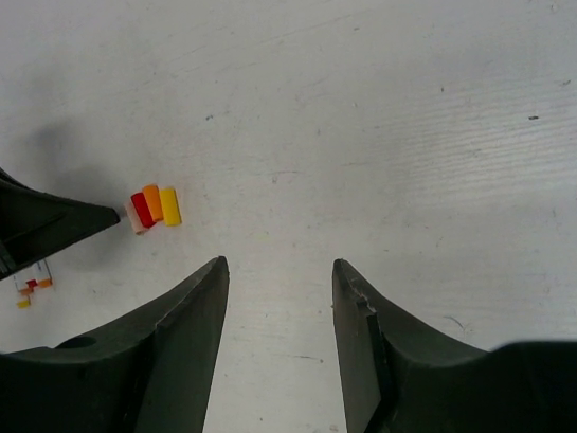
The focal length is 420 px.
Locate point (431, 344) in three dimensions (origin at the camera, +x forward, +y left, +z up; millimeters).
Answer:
(74, -26, -23)

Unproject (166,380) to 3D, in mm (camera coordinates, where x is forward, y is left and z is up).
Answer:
(81, 24, -32)

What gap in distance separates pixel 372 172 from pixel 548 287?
11.9 cm

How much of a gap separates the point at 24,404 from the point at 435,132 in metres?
0.241

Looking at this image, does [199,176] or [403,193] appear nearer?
[403,193]

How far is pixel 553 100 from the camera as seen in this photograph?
213mm

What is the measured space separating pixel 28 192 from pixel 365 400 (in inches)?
12.92

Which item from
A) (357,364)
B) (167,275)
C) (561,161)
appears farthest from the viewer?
(167,275)

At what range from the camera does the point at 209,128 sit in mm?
328

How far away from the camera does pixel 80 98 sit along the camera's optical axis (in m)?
0.404

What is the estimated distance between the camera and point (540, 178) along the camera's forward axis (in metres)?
0.218

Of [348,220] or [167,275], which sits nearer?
[348,220]

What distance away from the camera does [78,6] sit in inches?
15.67

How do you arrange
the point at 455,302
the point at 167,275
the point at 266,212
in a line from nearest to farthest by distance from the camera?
the point at 455,302 → the point at 266,212 → the point at 167,275

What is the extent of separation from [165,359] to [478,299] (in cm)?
20.7

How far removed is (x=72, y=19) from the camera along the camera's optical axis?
1.324ft

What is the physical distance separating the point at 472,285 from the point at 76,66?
1.313 feet

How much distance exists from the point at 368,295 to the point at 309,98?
204 millimetres

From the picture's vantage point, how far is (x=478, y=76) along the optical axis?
23.1 centimetres

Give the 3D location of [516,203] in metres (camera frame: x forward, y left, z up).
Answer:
(0.224, -0.125, 0.007)

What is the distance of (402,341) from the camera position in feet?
0.252

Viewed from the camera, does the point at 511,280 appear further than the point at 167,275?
No

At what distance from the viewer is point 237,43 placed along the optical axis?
1.017 ft
